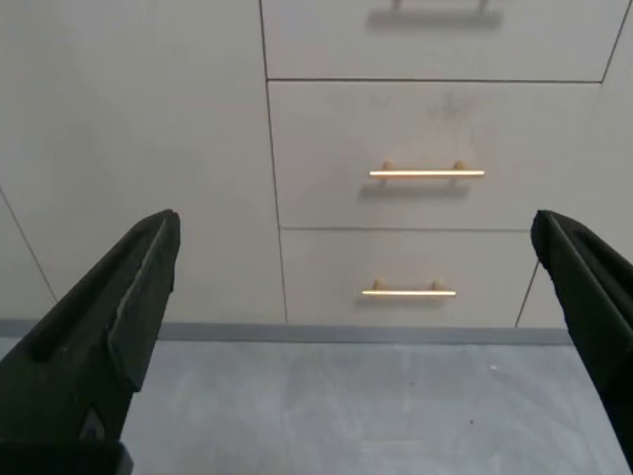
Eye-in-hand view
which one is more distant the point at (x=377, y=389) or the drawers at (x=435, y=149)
The more distant is the point at (x=377, y=389).
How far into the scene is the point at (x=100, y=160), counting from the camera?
It's 662 millimetres away.
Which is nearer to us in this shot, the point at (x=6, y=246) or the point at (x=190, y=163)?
I'd say the point at (x=190, y=163).
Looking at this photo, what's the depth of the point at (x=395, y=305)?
The camera is 840 millimetres from the point at (x=395, y=305).
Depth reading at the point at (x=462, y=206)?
The depth is 683 millimetres.
